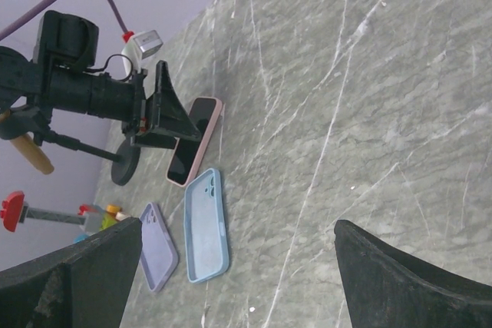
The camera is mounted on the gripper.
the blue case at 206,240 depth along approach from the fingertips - 150 millimetres
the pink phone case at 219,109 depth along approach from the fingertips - 346 millimetres
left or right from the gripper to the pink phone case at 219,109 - Left
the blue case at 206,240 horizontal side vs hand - Left
